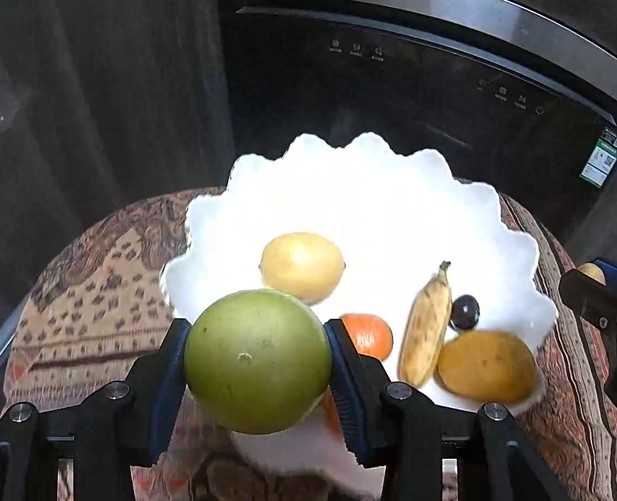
So how far is the large green round fruit at pixel (257, 362) from the brown kiwi at pixel (486, 365)? I need it in mm.

Roughly 174 mm in a straight line.

ok so the white scalloped bowl at pixel (370, 197) and the brown kiwi at pixel (486, 365), which one is further away from the camera in this shot

That's the white scalloped bowl.

How far does the small banana at pixel (425, 326) lie from the point of view of this shot? I need it in mm.

Somewhere near 230 mm.

